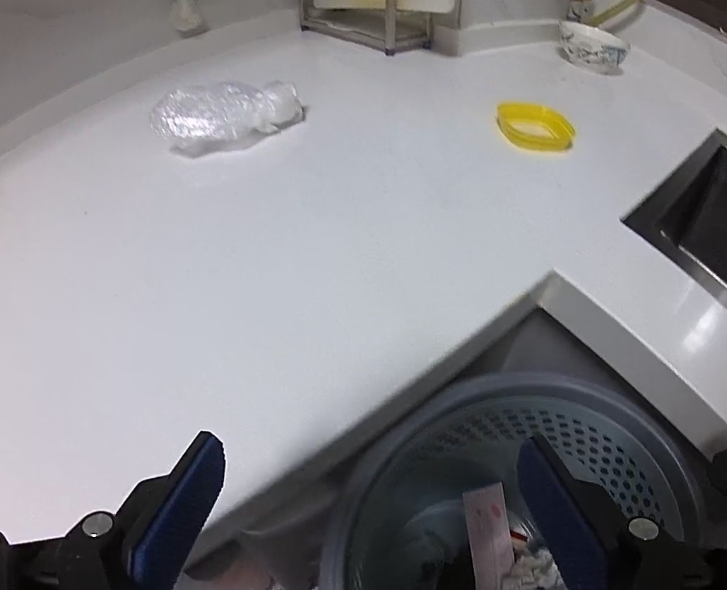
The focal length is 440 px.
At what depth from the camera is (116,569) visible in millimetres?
59

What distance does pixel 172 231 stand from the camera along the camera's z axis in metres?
0.29

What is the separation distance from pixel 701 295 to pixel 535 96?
308mm

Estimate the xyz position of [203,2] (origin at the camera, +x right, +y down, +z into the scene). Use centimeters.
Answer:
(-23.6, -43.5, 50.0)

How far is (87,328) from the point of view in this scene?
231 mm

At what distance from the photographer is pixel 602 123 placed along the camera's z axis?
1.352 feet

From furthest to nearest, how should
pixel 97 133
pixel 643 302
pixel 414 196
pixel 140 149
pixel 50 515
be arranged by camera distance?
pixel 97 133
pixel 140 149
pixel 414 196
pixel 643 302
pixel 50 515

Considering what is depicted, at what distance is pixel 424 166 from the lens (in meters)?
0.33

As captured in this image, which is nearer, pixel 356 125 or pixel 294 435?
pixel 294 435

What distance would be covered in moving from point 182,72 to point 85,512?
0.57m

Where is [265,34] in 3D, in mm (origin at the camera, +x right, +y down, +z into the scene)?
(-158, -422, 595)

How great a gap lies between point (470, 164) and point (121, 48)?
20.06 inches

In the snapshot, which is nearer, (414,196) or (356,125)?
(414,196)

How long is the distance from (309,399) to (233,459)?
4.7 cm

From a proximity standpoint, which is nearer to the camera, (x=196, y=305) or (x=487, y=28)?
(x=196, y=305)

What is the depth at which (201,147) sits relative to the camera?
1.194 ft

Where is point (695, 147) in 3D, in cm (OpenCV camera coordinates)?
(41.7, -19.6, 40.6)

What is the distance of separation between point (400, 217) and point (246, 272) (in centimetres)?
10.9

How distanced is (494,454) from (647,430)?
0.475ft

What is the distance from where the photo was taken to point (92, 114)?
456 millimetres

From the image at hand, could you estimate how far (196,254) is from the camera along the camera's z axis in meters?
0.27

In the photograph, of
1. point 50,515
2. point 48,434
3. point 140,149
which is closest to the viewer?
point 50,515

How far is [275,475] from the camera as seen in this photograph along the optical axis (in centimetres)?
17.9
